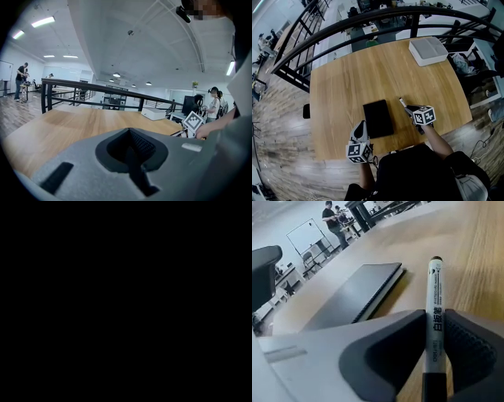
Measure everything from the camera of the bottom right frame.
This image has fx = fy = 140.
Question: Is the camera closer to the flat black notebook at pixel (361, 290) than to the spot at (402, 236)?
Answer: yes

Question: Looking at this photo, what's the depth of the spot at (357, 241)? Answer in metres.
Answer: 0.734 metres

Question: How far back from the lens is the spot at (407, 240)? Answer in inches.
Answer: 13.0 inches

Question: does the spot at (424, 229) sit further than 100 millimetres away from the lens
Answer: yes

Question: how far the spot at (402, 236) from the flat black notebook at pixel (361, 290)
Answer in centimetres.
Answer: 22.9 centimetres

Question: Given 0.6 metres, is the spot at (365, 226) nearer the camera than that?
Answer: no

